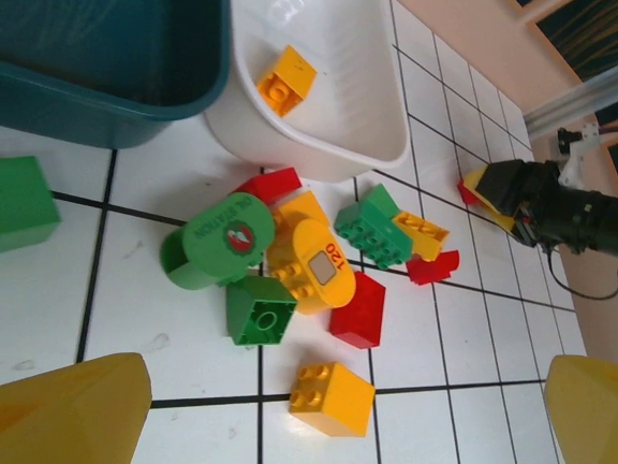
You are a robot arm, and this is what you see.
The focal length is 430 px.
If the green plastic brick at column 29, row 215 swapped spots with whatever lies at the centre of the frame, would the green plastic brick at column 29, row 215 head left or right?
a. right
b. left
a. right

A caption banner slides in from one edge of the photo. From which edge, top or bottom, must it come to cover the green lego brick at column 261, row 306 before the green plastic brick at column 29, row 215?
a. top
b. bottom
b. bottom

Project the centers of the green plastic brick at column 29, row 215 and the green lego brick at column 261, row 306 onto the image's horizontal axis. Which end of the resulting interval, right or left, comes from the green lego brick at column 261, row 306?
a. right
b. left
a. right

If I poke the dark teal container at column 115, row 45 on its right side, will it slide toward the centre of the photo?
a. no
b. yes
a. no

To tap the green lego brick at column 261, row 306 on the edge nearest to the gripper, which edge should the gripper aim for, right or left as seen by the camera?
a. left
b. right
b. right

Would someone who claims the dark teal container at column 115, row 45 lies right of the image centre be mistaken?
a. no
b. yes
b. yes

